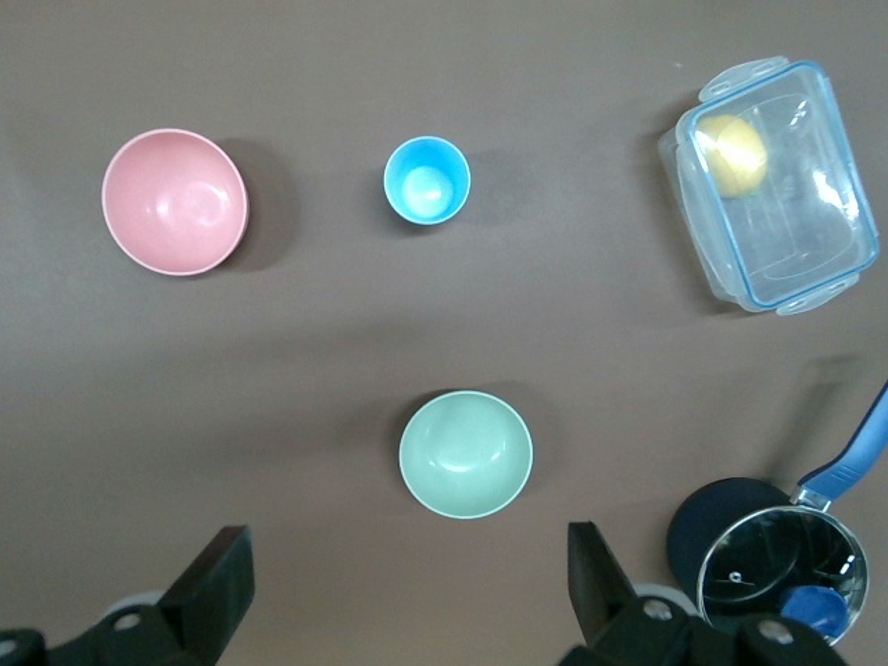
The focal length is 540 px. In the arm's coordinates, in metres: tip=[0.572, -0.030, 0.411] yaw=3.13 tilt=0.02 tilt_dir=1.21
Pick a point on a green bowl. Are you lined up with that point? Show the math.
Green bowl: pixel (466, 450)
Where the gripper would land: (435, 340)
Error right in the picture ≈ 0.032 m
Error up in the picture ≈ -0.121 m
Picture right, in the arm's axes = (cos(yaw), sin(yaw)) = (cos(3.13), sin(3.13)) = (-1.000, 0.012)
Picture up, in the arm's axes = (-sin(yaw), cos(yaw)) = (-0.012, -1.000)
Move = error right · picture right + error up · picture up = 0.032 · (-1.000, 0.012) + (-0.121) · (-0.012, -1.000) = (-0.031, 0.121) m
Goal = tip + move = (0.572, -0.030) + (-0.031, 0.121) = (0.541, 0.091) m
Distance to move = √((-0.031)² + 0.121²) = 0.125 m
Lined up (within 0.02 m)? 0.125 ≥ 0.02, so no
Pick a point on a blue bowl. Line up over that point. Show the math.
Blue bowl: pixel (426, 179)
Where the gripper would land: (435, 340)
Error right in the picture ≈ -0.006 m
Error up in the picture ≈ 0.166 m
Picture right, in the arm's axes = (cos(yaw), sin(yaw)) = (cos(3.13), sin(3.13)) = (-1.000, 0.012)
Picture up, in the arm's axes = (-sin(yaw), cos(yaw)) = (-0.012, -1.000)
Move = error right · picture right + error up · picture up = -0.006 · (-1.000, 0.012) + 0.166 · (-0.012, -1.000) = (0.004, -0.166) m
Goal = tip + move = (0.572, -0.030) + (0.004, -0.166) = (0.576, -0.196) m
Distance to move = √(0.004² + (-0.166)²) = 0.166 m
Lined up before the move (within 0.02 m)? 0.166 ≥ 0.02, so no
